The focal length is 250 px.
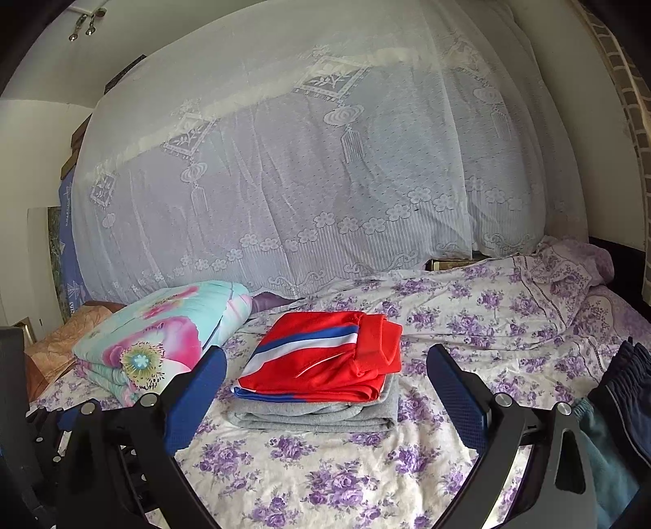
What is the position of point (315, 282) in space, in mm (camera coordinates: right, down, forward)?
(-31, 13, 640)

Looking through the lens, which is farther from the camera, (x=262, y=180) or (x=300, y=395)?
(x=262, y=180)

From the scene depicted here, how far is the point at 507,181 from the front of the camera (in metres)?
0.449

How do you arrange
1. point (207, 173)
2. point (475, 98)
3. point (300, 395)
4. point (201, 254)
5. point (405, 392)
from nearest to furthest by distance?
point (300, 395)
point (405, 392)
point (475, 98)
point (207, 173)
point (201, 254)

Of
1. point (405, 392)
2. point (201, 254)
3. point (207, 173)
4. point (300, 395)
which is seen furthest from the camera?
point (201, 254)

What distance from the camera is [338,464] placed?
0.781ft

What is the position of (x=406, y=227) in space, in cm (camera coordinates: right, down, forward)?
(17.3, -10.9, 52.1)

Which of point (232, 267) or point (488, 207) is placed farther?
point (232, 267)

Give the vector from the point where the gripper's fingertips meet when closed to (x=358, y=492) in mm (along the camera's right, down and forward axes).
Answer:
(33, 195, 66)

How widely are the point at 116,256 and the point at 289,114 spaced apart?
80.5cm

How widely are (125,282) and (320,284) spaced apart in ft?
2.562

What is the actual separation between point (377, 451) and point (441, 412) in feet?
0.355

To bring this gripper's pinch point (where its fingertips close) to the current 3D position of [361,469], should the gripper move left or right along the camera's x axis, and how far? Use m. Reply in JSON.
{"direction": "right", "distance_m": 0.038}

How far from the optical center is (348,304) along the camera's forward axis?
1.770ft

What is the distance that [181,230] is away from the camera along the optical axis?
0.661m

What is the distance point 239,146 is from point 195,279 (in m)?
0.417

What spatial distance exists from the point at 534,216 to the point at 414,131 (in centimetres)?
37.1

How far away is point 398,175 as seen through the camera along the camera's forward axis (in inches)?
19.77

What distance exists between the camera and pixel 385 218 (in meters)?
0.531

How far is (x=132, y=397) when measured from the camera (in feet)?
1.021

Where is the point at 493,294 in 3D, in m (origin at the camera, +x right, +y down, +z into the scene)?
(0.354, 0.035, 0.451)

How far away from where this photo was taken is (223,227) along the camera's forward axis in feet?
2.123

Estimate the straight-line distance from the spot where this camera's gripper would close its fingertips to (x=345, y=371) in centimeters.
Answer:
18.6

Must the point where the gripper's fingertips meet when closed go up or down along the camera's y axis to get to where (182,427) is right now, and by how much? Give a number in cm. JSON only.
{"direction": "down", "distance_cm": 1.9}

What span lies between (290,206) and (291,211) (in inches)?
0.50

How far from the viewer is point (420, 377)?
367 mm

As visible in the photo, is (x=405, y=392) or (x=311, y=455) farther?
(x=405, y=392)
